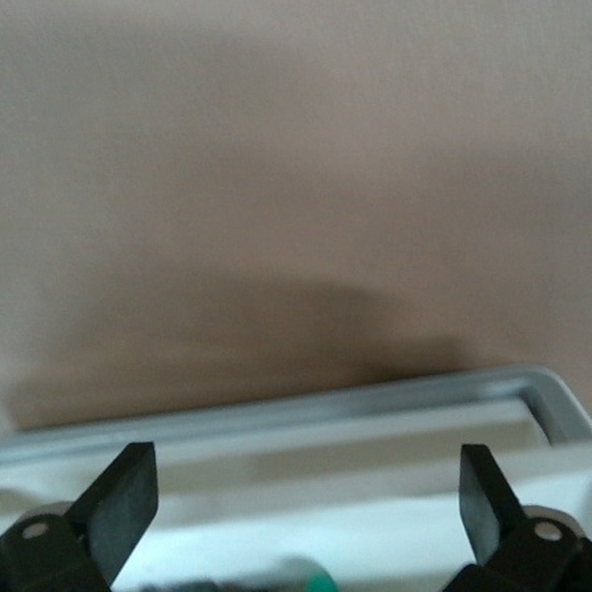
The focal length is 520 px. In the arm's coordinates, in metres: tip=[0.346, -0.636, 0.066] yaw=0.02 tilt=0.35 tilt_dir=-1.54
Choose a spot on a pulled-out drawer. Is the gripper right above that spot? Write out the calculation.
Pulled-out drawer: pixel (310, 419)
Spot straight below the gripper: (316, 343)
Offset right in the image ≈ -0.003 m
Offset up in the image ≈ -0.029 m
Image right, in the arm's axes = (cos(yaw), sin(yaw)) = (cos(0.02), sin(0.02)) = (1.000, 0.020)
Image up, in the arm's axes = (-sin(yaw), cos(yaw)) = (-0.020, 1.000)
Move = offset right × image right + offset up × image up = -0.003 × (1.000, 0.020) + (-0.029) × (-0.020, 1.000) = (-0.002, -0.029) m
New position = tip + move = (0.346, -0.636) + (-0.002, -0.029) = (0.344, -0.665) m
Distance to move = √((-0.002)² + (-0.029)²) = 0.029 m
Lined up (within 0.02 m)? 0.029 ≥ 0.02, so no
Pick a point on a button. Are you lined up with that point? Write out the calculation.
Button: pixel (297, 574)
Spot straight below the gripper: (316, 343)
Offset right in the image ≈ -0.010 m
Offset up in the image ≈ -0.083 m
Image right, in the arm's axes = (cos(yaw), sin(yaw)) = (cos(0.02), sin(0.02)) = (1.000, 0.020)
Image up, in the arm's axes = (-sin(yaw), cos(yaw)) = (-0.020, 1.000)
Move = offset right × image right + offset up × image up = -0.010 × (1.000, 0.020) + (-0.083) × (-0.020, 1.000) = (-0.008, -0.083) m
New position = tip + move = (0.346, -0.636) + (-0.008, -0.083) = (0.338, -0.719) m
Distance to move = √((-0.008)² + (-0.083)²) = 0.083 m
Lined up (within 0.02 m)? 0.083 ≥ 0.02, so no
